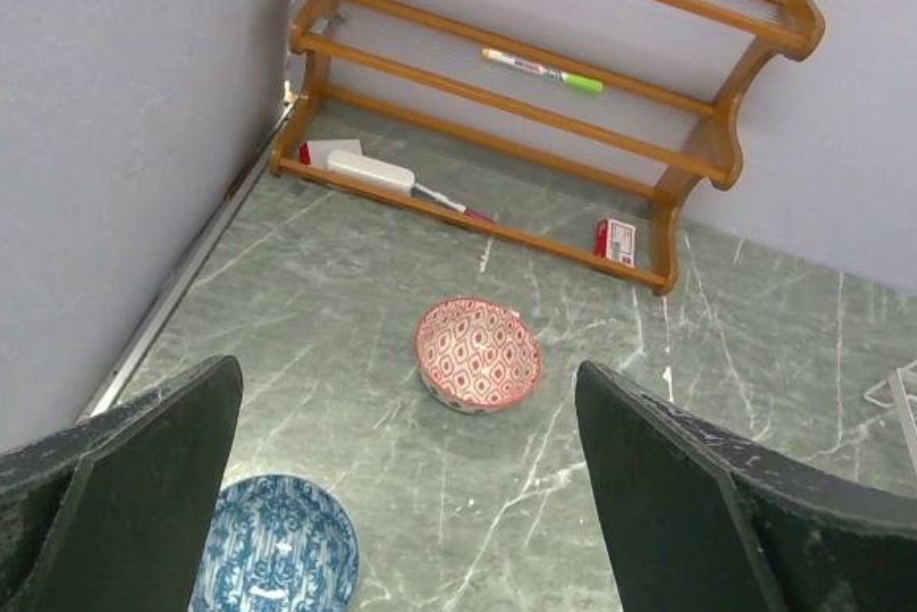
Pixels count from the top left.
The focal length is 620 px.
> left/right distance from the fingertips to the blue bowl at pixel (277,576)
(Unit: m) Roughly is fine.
Left: 0.10m
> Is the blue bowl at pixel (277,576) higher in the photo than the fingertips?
No
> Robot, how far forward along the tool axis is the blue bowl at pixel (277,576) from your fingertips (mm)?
About 52mm
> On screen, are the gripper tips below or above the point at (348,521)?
Above
